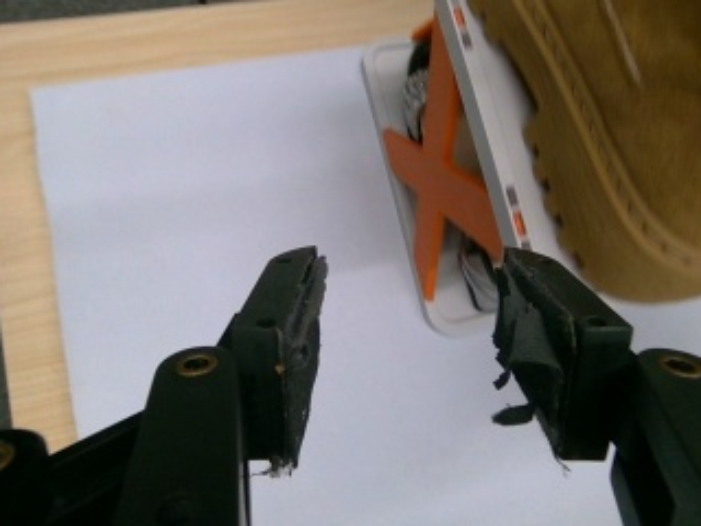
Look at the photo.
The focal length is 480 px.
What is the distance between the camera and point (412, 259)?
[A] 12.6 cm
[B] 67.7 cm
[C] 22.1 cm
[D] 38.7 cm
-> D
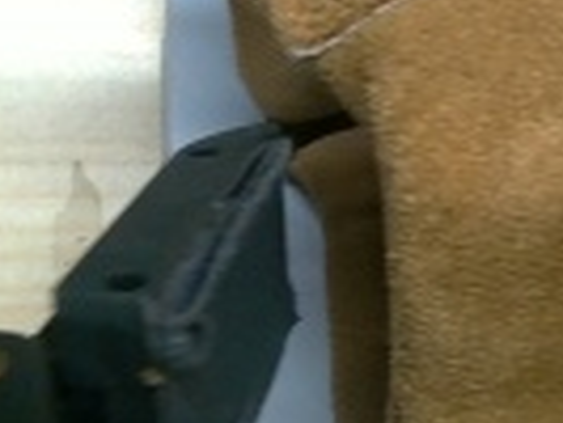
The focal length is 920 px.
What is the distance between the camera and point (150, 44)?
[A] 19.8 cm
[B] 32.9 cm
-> A
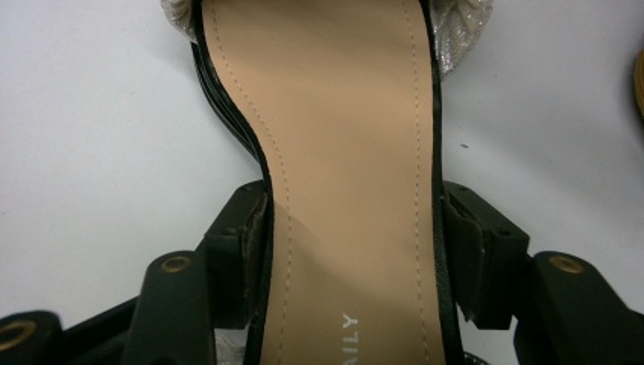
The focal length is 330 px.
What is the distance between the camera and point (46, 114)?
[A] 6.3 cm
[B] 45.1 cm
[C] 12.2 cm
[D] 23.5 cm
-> C
